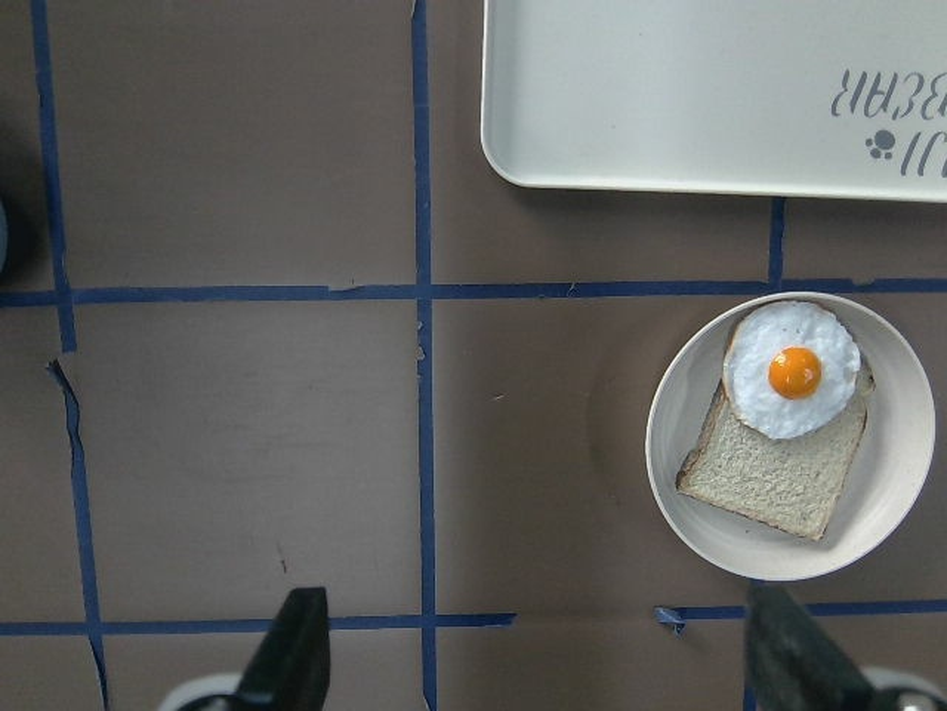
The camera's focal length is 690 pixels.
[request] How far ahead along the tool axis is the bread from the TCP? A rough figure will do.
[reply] 306 mm.
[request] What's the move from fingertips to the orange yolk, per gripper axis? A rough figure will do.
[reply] 189 mm to the right, then 18 mm up, then 287 mm forward.
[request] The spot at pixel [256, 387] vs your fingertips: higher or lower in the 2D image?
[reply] Higher.
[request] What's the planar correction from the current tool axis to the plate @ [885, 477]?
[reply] 269 mm to the right, then 61 mm down.
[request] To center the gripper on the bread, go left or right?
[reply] Right.
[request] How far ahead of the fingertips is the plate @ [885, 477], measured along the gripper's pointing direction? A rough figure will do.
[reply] 314 mm.
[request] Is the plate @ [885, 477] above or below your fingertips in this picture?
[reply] Above.
